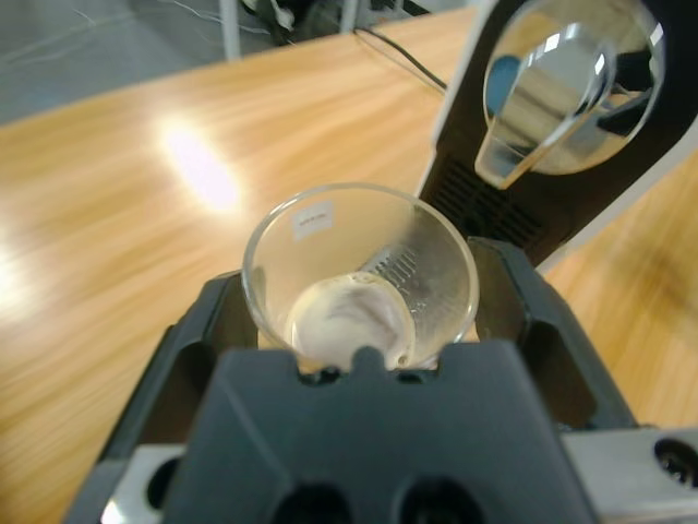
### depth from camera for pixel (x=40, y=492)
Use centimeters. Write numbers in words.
seventeen centimetres

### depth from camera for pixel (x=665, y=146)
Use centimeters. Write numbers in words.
twelve centimetres

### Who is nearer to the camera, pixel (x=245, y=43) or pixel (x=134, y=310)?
pixel (x=134, y=310)

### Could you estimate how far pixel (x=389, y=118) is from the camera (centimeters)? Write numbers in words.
thirty-nine centimetres

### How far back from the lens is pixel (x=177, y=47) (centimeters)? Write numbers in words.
one hundred seventy-two centimetres

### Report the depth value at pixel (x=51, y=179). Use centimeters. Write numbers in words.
twenty-six centimetres

